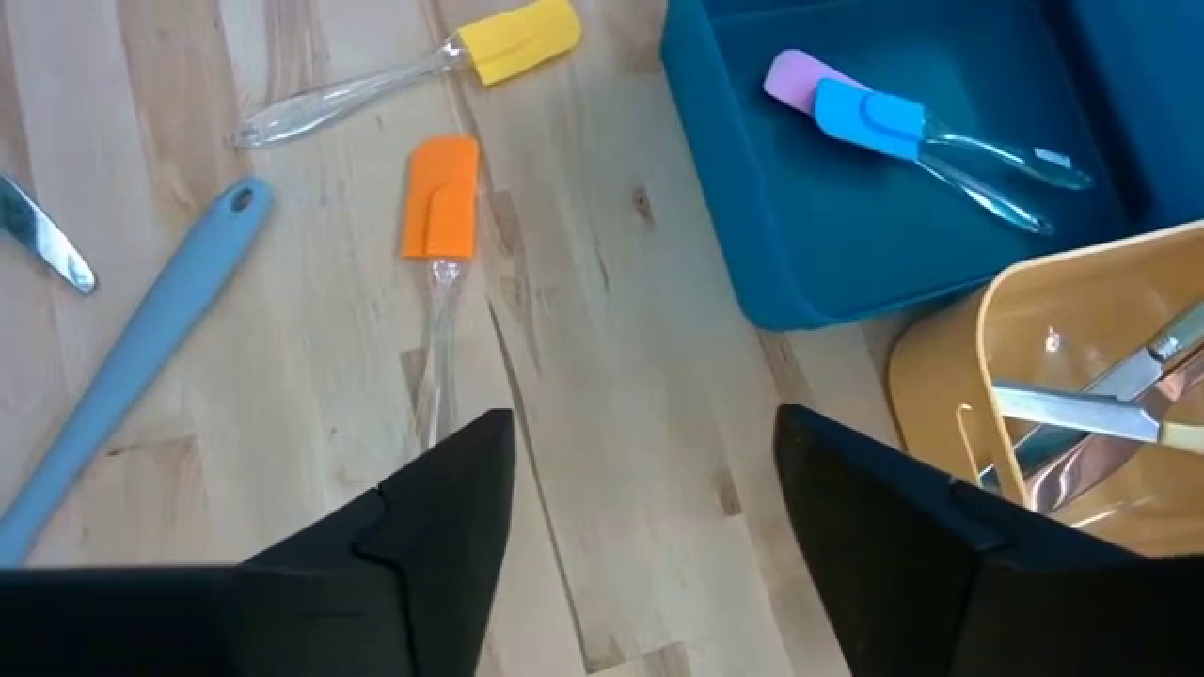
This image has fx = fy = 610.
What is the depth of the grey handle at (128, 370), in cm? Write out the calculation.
True span ≈ 1.8 cm
Endpoints: (108, 357), (147, 384)
Span in the image = √((147 − 108)² + (384 − 357)²) = 47 px
Distance from the camera = focal length × true span / span in the image = 610 × 1.8 / 47 = 23.4 cm
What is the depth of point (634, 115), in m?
0.31
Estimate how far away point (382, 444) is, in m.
0.26
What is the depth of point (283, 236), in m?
0.27
